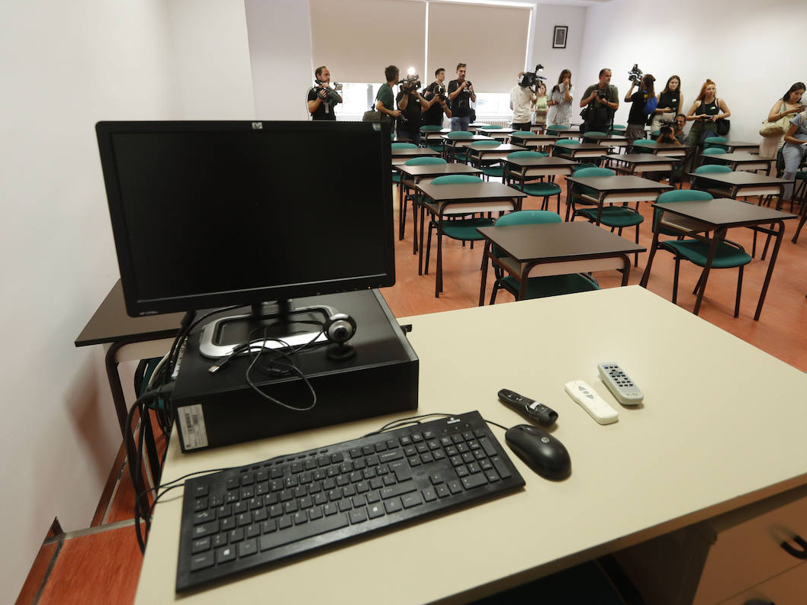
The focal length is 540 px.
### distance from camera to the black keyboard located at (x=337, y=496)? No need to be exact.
roughly 69 centimetres

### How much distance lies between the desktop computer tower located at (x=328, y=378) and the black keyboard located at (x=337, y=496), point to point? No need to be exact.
roughly 16 centimetres

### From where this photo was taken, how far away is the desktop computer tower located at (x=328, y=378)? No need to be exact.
roughly 79 centimetres

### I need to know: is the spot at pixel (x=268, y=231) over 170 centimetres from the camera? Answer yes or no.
no

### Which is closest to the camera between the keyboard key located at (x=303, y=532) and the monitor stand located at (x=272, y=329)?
the keyboard key

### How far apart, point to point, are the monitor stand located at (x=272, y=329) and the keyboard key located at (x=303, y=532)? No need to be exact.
roughly 33 centimetres

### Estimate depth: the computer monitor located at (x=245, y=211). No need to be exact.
roughly 80 centimetres

